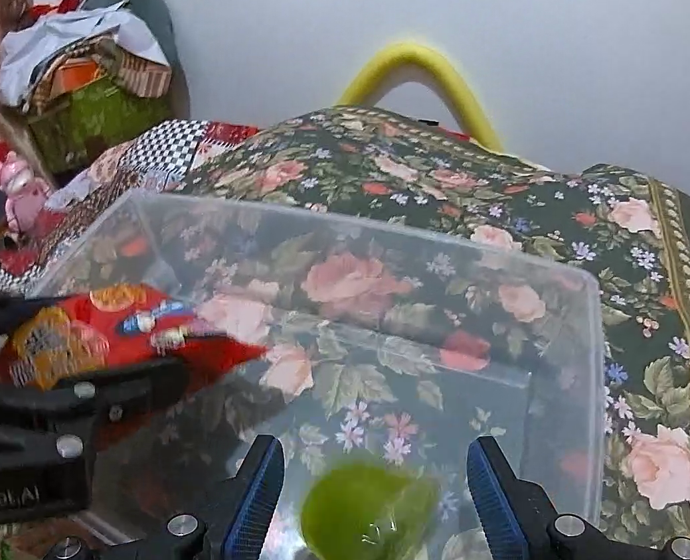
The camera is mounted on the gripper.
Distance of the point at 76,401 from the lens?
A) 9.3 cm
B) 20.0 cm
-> A) 9.3 cm
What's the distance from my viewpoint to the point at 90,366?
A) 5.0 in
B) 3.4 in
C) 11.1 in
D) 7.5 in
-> A) 5.0 in
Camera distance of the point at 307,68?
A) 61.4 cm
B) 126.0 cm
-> B) 126.0 cm
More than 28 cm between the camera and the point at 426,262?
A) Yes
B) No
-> B) No
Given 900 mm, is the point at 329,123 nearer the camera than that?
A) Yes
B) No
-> A) Yes
